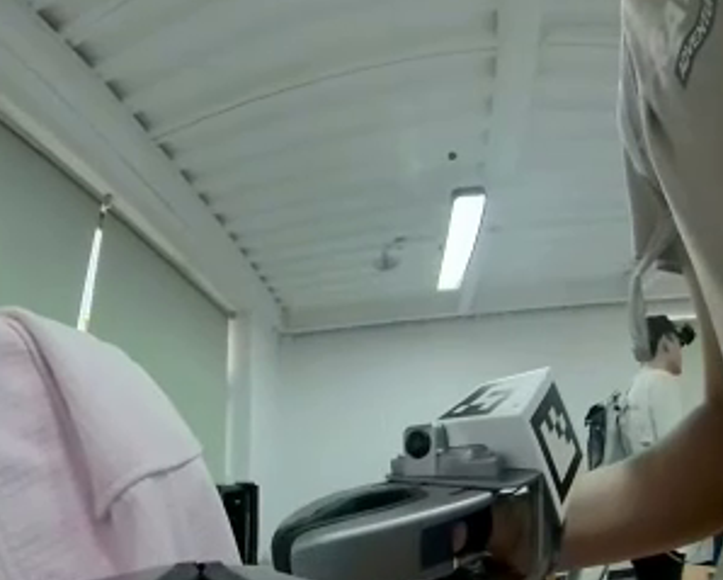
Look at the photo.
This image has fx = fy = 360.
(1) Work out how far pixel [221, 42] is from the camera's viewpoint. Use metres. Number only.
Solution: 1.559
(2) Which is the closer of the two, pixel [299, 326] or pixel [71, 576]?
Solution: pixel [71, 576]
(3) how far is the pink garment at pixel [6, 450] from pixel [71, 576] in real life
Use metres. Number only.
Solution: 0.055
